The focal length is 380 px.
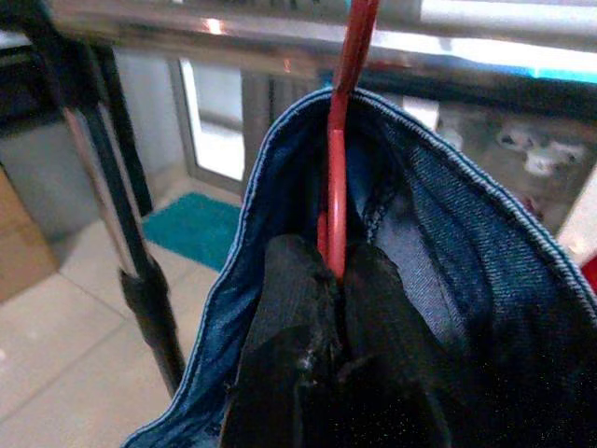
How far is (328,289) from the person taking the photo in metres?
0.07

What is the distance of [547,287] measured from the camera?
0.258 feet

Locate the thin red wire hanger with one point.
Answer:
[339, 177]

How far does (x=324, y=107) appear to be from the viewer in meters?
0.10

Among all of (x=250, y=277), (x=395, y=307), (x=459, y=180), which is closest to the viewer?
(x=395, y=307)

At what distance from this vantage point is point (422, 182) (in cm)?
9.9

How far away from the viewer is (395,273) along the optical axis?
0.248ft

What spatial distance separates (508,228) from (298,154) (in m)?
0.06

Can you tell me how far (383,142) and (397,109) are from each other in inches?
0.44

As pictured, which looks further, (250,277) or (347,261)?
(250,277)

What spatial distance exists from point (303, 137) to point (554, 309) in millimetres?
72

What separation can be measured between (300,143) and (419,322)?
61mm

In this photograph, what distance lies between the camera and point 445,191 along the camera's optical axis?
0.308 feet

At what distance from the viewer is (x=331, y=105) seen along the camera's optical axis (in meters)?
0.09

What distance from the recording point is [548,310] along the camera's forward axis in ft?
0.26

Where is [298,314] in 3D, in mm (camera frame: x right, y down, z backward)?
(0, 16, -64)

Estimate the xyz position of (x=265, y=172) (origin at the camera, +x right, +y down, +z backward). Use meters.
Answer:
(-0.009, -0.013, -0.106)

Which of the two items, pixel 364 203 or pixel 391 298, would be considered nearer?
pixel 391 298
